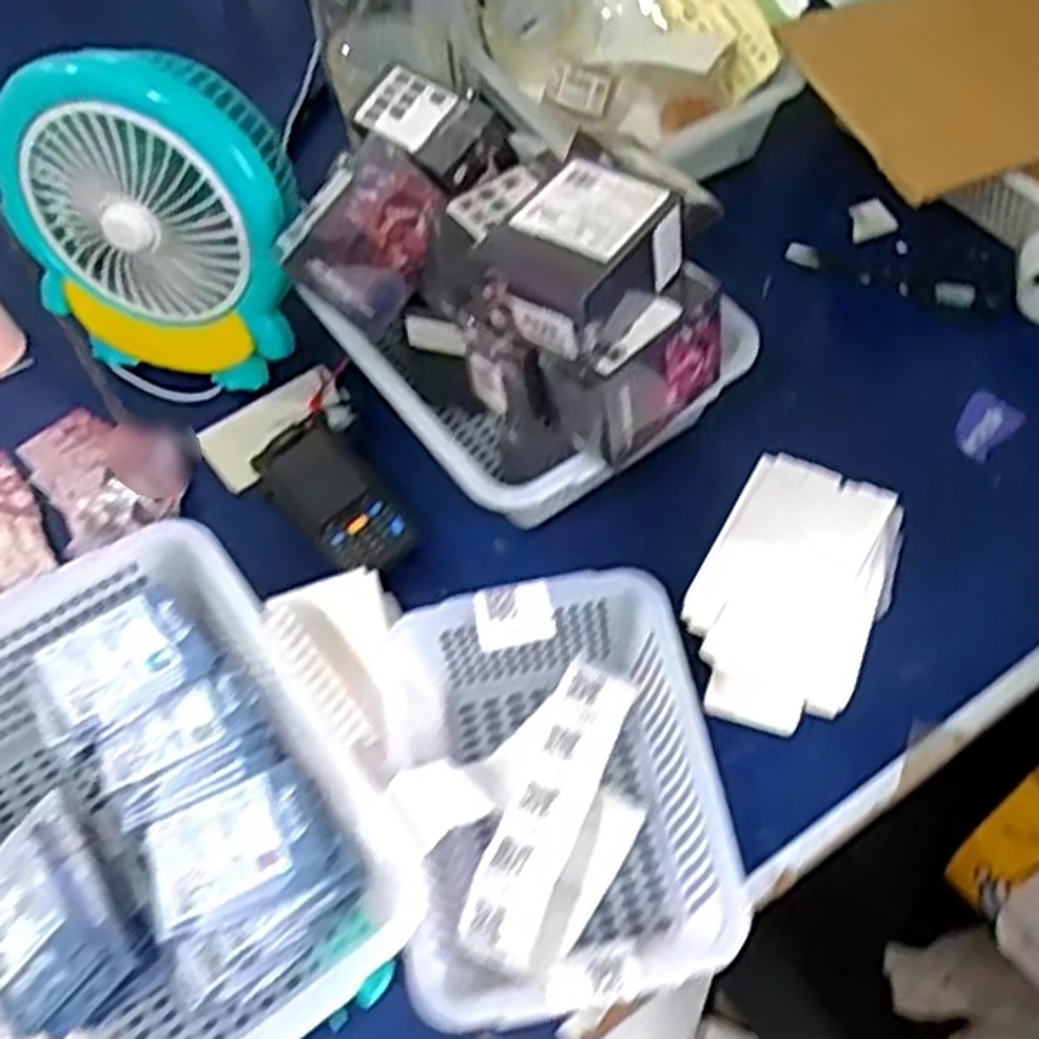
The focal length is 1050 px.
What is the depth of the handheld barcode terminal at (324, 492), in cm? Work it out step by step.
Endpoints: (278, 436), (389, 567)
True size ≈ 14.0 cm
Size in the image = sqrt((389 - 278)^2 + (567 - 436)^2) = 172 px
Distance from the camera = focal length * true size / size in the image = 1050 * 14.0 / 172 = 85.5 cm
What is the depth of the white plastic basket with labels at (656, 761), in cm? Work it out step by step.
Endpoints: (508, 583), (592, 1006)
True size ≈ 28.5 cm
Size in the image = sqrt((592 - 508)^2 + (1006 - 583)^2) = 431 px
Distance from the camera = focal length * true size / size in the image = 1050 * 28.5 / 431 = 69.4 cm
